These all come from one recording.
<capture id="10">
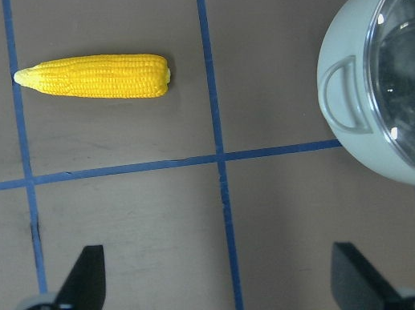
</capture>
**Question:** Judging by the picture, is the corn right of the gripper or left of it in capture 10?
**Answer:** Left.

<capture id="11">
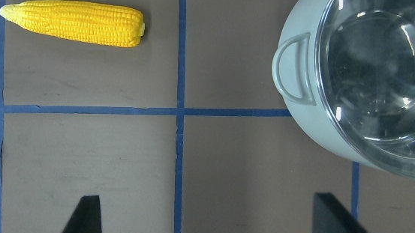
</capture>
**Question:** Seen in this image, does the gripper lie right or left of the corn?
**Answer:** Right.

